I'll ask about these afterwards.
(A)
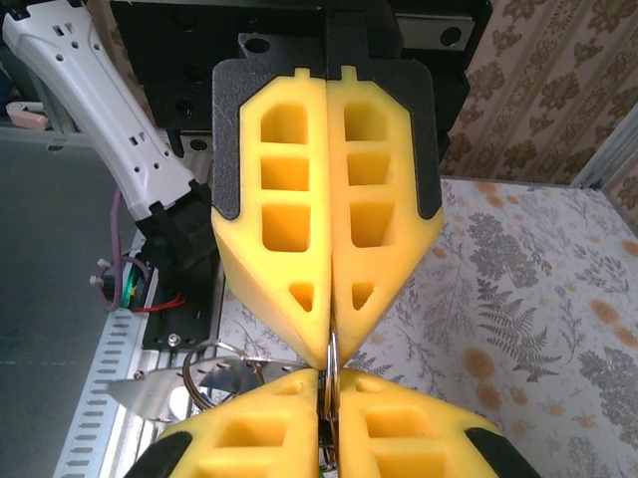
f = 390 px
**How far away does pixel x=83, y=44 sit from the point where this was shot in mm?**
about 344 mm

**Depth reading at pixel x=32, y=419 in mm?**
about 380 mm

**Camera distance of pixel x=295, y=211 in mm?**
about 84 mm

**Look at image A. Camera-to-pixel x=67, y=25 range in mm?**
about 339 mm

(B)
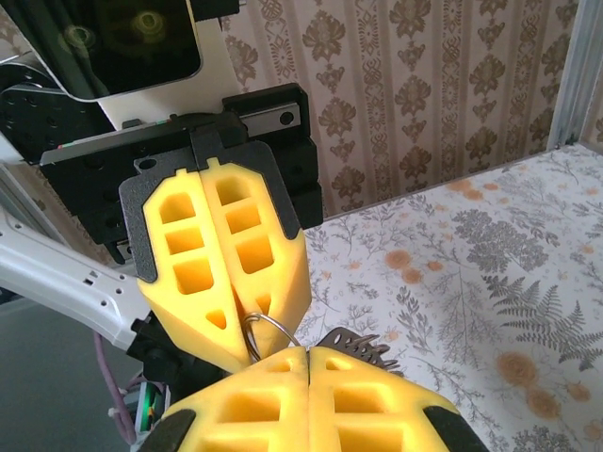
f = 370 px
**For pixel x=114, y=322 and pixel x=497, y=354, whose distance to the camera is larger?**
pixel x=497, y=354

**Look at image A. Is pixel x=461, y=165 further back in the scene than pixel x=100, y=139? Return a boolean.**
true

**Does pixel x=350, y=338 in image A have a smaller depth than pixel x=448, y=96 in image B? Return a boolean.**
true

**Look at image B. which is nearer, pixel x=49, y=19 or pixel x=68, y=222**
pixel x=49, y=19

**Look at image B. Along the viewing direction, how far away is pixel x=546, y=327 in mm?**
about 435 mm

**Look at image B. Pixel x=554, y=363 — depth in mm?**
about 401 mm

